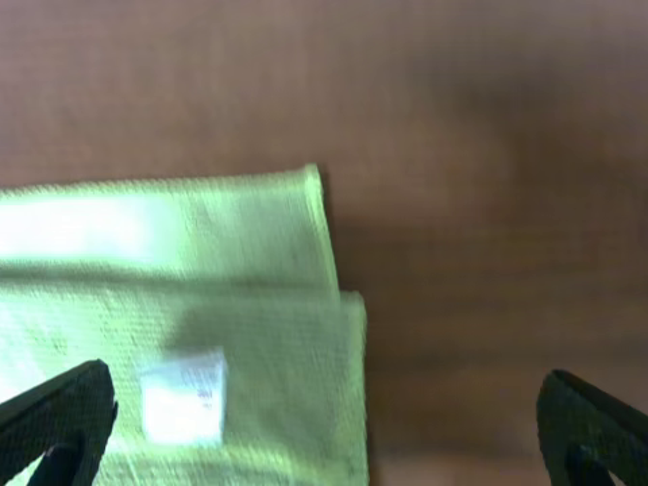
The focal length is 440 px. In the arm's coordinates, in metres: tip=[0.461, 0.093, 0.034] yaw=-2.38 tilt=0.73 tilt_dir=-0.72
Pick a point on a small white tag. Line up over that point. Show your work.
Small white tag: pixel (181, 396)
Where the gripper would land: (332, 394)
Gap right in the image ≈ -0.047 m
Gap up in the image ≈ -0.001 m
Image right, in the arm's axes = (cos(yaw), sin(yaw)) = (cos(-2.38), sin(-2.38)) = (-0.724, -0.690)
Image up, in the arm's axes = (-sin(yaw), cos(yaw)) = (0.690, -0.724)
Move = gap right · image right + gap up · image up = -0.047 · (-0.724, -0.690) + (-0.001) · (0.690, -0.724) = (0.033, 0.033) m
Goal = tip + move = (0.461, 0.093) + (0.033, 0.033) = (0.494, 0.126) m
Distance to move = √(0.033² + 0.033²) = 0.047 m
Lined up to begin with (within 0.02 m)? 0.047 ≥ 0.02, so no
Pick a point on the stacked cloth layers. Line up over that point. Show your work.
Stacked cloth layers: pixel (99, 272)
Where the gripper would land: (332, 394)
Gap right in the image ≈ -0.079 m
Gap up in the image ≈ 0.038 m
Image right, in the arm's axes = (cos(yaw), sin(yaw)) = (cos(-2.38), sin(-2.38)) = (-0.724, -0.690)
Image up, in the arm's axes = (-sin(yaw), cos(yaw)) = (0.690, -0.724)
Move = gap right · image right + gap up · image up = -0.079 · (-0.724, -0.690) + 0.038 · (0.690, -0.724) = (0.083, 0.027) m
Goal = tip + move = (0.461, 0.093) + (0.083, 0.027) = (0.544, 0.120) m
Distance to move = √(0.083² + 0.027²) = 0.087 m
Lined up to begin with (within 0.02 m)? 0.087 ≥ 0.02, so no
